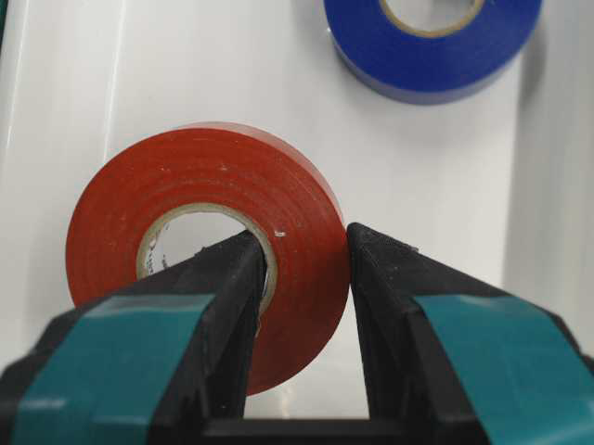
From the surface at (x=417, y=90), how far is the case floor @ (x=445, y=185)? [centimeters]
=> roughly 3.7 centimeters
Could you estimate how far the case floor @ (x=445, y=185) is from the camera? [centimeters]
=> roughly 21.2 centimeters
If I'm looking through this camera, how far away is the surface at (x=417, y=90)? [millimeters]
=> roughly 199 millimeters
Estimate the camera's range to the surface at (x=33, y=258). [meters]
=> roughly 0.230 meters
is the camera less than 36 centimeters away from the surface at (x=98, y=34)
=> yes
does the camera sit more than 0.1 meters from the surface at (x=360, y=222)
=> yes
